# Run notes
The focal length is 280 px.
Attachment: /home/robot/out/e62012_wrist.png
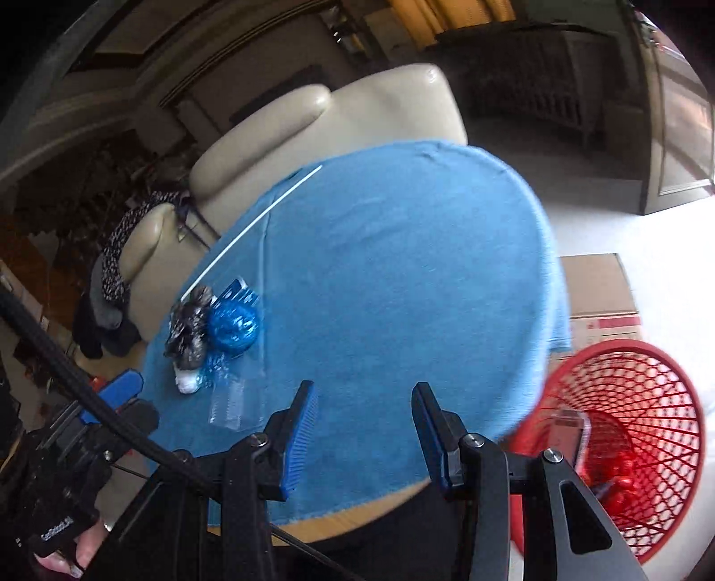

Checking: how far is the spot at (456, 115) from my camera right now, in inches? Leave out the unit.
27.4
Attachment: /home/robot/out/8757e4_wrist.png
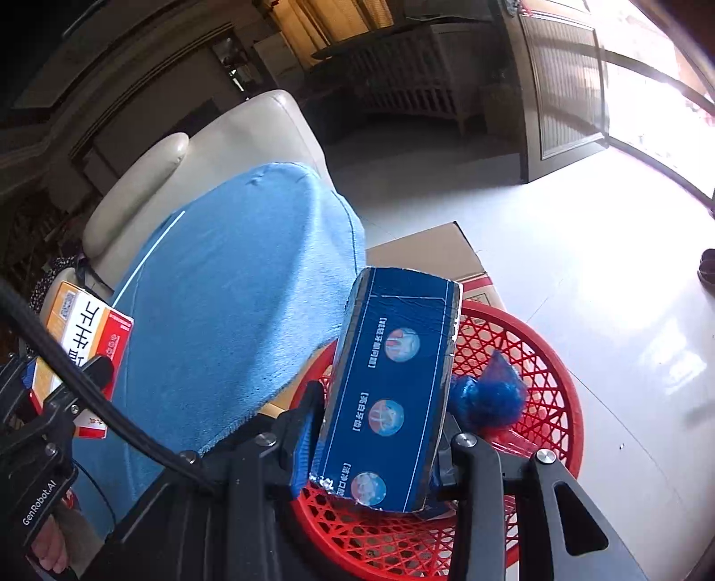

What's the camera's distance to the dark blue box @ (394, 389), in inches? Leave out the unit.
3.2
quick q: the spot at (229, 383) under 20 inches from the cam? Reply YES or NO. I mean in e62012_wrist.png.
YES
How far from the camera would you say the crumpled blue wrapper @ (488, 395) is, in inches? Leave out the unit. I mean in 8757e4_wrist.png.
8.8
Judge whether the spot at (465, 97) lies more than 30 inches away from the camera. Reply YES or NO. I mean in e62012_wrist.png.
YES
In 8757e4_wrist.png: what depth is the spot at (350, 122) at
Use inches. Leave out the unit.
85.3
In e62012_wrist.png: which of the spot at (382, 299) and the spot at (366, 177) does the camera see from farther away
spot at (366, 177)
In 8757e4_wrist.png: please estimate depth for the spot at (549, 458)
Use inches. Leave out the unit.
2.4
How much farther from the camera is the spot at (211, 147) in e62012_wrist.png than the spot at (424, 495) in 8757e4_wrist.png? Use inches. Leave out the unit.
23.3
